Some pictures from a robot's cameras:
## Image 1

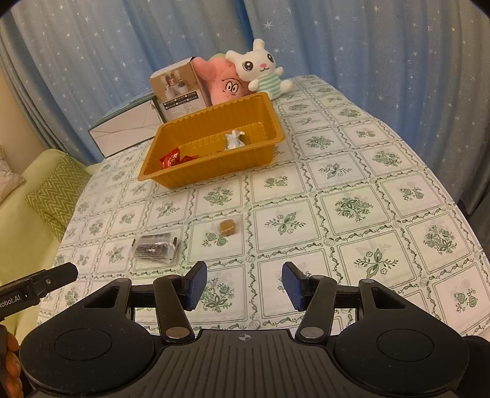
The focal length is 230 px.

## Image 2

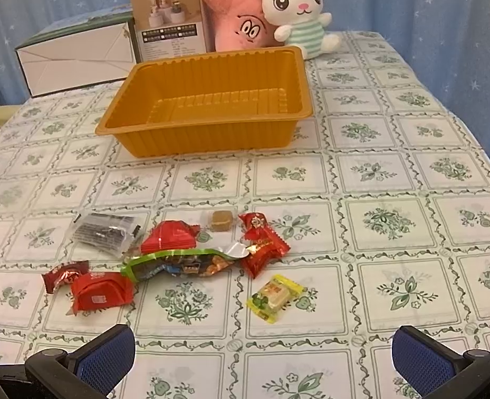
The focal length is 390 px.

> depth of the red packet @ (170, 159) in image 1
Approx. 0.411 m
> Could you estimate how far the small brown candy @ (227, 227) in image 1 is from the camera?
Approx. 0.323 m
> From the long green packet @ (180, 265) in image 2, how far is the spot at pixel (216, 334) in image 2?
Approx. 0.071 m
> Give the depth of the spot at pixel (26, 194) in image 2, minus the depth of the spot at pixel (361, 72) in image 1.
-0.169 m
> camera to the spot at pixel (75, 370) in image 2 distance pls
Approx. 0.086 m
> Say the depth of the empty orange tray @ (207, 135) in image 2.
Approx. 0.482 m
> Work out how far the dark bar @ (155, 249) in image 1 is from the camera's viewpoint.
Approx. 0.319 m
